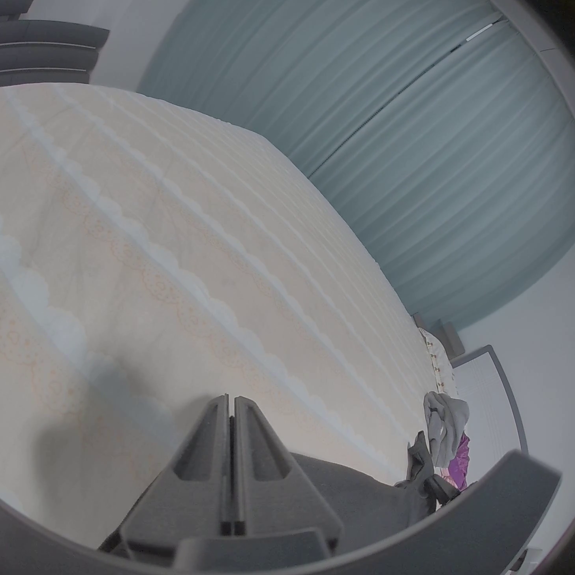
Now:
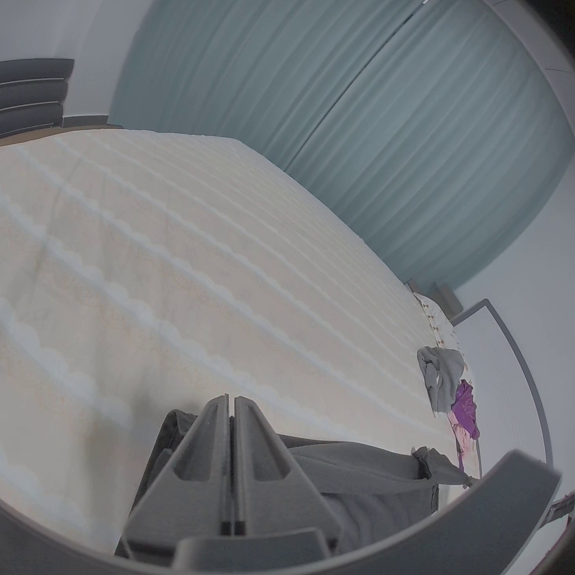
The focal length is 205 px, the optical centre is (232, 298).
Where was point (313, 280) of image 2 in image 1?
[338, 306]
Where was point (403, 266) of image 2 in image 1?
[412, 298]
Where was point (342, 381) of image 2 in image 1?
[360, 449]
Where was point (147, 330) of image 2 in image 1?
[67, 372]
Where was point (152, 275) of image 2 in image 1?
[105, 267]
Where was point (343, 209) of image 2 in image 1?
[361, 229]
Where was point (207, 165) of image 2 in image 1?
[228, 147]
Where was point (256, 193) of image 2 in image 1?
[280, 189]
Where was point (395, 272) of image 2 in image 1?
[403, 304]
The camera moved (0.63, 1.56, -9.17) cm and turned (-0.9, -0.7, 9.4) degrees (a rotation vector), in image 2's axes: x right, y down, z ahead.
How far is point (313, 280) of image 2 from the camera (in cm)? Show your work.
Same point in image 1: (338, 306)
Lens distortion: too large to triangulate
Depth by eye ≈ 37.0 cm
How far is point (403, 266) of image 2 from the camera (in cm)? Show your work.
Same point in image 1: (412, 298)
Lens distortion: too large to triangulate
Depth by eye ≈ 130.2 cm
